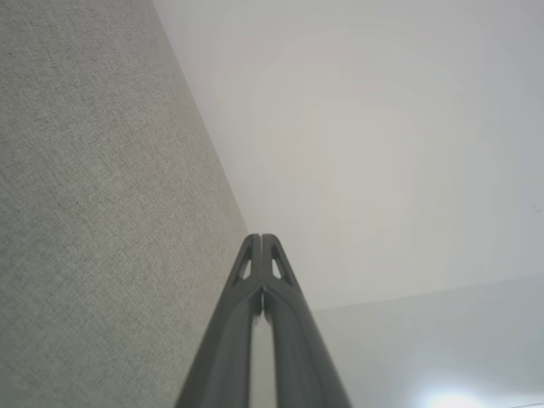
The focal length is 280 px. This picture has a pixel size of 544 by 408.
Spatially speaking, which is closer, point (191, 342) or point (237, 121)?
point (191, 342)

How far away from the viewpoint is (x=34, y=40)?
159 mm

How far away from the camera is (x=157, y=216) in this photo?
239mm

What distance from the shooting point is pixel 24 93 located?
14.7 centimetres

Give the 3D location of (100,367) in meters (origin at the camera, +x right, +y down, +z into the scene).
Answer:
(-0.104, 0.099, 0.164)

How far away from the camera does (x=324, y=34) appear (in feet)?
1.513

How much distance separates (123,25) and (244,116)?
305 mm

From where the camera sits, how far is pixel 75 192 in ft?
0.551

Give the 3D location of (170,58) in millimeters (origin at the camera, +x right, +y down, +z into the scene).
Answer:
(-131, -188, 346)

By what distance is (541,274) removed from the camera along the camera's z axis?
1.954 ft

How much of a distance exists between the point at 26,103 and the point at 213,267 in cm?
22.4

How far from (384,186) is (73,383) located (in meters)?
0.566

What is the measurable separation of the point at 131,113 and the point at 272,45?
346mm

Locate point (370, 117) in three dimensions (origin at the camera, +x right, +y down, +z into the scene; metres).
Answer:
(0.182, -0.161, 0.511)

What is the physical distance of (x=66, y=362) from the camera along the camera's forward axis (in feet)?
0.481

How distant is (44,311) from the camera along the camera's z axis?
140mm

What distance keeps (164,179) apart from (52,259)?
125 mm

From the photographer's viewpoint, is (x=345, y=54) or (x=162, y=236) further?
(x=345, y=54)

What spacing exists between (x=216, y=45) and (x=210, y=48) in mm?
13

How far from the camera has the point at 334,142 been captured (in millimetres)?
546
